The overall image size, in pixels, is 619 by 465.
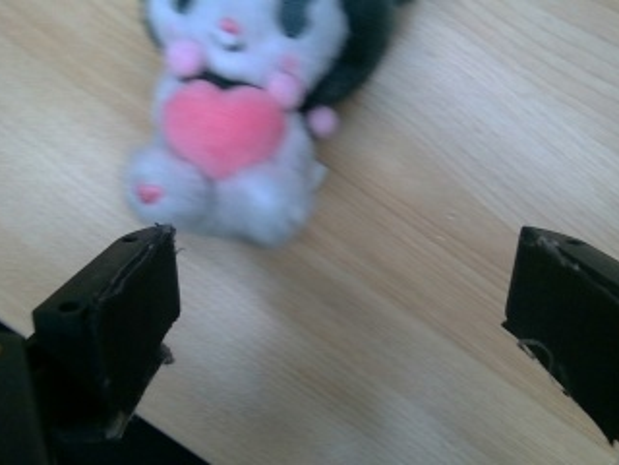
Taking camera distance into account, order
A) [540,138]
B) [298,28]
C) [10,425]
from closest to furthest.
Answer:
[10,425] → [298,28] → [540,138]

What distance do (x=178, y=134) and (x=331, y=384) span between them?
107 mm

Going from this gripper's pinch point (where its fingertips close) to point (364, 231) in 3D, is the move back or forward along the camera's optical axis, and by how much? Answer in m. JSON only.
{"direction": "forward", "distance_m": 0.044}

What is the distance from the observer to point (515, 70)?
15.2cm

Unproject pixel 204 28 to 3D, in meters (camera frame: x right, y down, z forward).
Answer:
(-0.028, -0.054, 0.111)

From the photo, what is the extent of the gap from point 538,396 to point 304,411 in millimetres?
89

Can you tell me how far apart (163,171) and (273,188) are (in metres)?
0.029

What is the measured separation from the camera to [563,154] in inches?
6.02

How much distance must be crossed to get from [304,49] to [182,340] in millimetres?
114

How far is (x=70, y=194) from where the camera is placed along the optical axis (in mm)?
158

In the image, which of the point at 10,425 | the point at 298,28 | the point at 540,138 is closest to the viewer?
the point at 10,425

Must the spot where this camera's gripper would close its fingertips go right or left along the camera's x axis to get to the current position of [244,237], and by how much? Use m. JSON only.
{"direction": "left", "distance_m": 0.026}

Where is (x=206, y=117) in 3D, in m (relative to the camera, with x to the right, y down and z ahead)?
(-0.027, -0.030, 0.108)

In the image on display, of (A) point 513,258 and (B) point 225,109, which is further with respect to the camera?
(A) point 513,258

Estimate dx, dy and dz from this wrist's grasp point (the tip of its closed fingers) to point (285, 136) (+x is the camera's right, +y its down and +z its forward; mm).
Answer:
(-15, -33, 2)

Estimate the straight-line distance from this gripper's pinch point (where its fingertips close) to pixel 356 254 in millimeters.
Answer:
46

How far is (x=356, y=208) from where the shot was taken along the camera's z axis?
0.512ft

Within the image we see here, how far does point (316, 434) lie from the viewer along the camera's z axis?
0.162 meters

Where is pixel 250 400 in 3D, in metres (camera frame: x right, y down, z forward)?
(-0.023, 0.065, 0.162)

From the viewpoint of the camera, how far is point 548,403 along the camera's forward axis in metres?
0.159

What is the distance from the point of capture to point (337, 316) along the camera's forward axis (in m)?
0.159

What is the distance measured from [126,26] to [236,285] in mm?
105

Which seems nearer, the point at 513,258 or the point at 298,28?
the point at 298,28

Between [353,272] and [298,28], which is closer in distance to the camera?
[298,28]

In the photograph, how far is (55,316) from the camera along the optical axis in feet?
0.203

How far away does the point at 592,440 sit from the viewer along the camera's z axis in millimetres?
159

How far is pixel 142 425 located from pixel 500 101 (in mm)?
184
